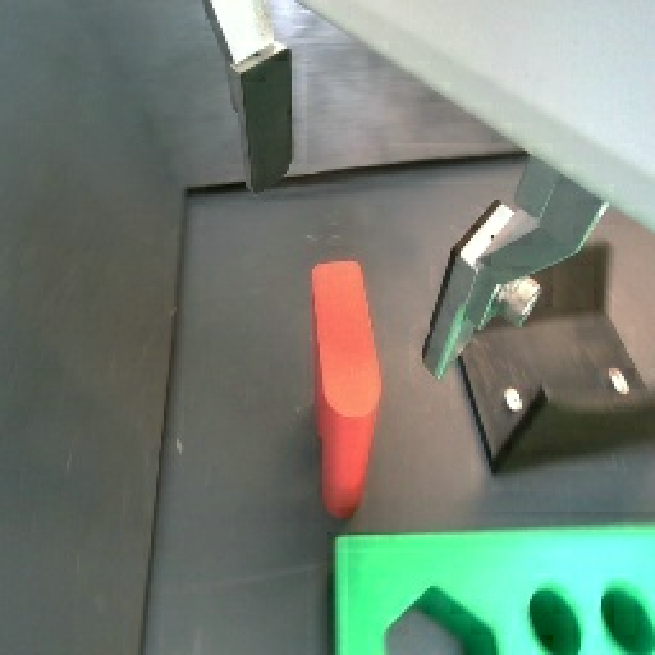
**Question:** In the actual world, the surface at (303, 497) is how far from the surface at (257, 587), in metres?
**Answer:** 0.046 m.

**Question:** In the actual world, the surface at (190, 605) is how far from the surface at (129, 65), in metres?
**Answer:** 0.325 m.

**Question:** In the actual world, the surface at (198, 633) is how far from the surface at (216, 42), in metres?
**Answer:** 0.339 m.

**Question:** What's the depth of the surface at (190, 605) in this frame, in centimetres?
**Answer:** 22.0 cm.

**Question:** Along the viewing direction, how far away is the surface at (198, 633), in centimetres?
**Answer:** 21.4 cm.

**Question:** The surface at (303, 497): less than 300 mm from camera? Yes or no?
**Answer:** Yes.

